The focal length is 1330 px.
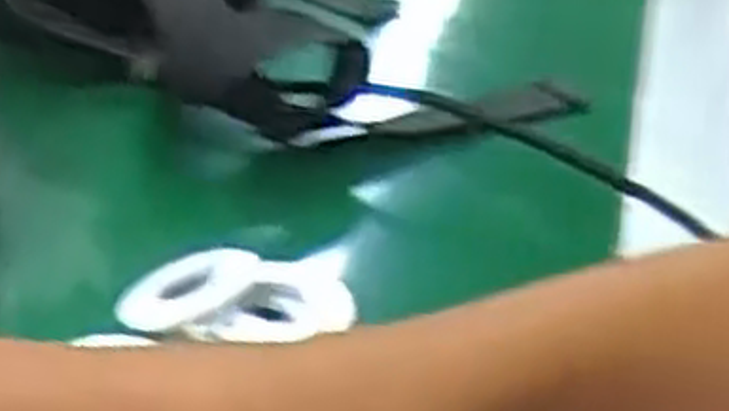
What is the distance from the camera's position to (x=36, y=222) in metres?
0.632

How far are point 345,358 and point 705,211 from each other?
1.480ft

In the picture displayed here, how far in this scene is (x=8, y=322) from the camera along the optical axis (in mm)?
668

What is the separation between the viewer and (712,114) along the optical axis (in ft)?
2.220

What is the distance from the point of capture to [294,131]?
1.686 feet

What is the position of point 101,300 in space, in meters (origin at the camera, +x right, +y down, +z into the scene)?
(-0.132, 0.047, 0.658)

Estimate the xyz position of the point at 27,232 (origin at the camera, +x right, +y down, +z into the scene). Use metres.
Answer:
(-0.164, 0.012, 0.636)

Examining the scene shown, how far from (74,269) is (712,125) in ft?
1.052

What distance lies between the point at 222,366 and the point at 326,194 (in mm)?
261

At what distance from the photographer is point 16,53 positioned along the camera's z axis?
567 mm

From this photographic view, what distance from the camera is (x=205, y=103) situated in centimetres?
51.2

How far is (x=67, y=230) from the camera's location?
631mm

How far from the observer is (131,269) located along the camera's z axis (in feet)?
2.115

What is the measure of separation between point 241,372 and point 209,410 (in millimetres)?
13

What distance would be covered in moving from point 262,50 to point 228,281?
0.119 metres

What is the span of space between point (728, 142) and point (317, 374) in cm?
45.1

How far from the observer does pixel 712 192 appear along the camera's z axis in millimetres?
695

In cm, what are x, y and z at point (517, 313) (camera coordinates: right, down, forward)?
(3.7, 2.7, 33.4)
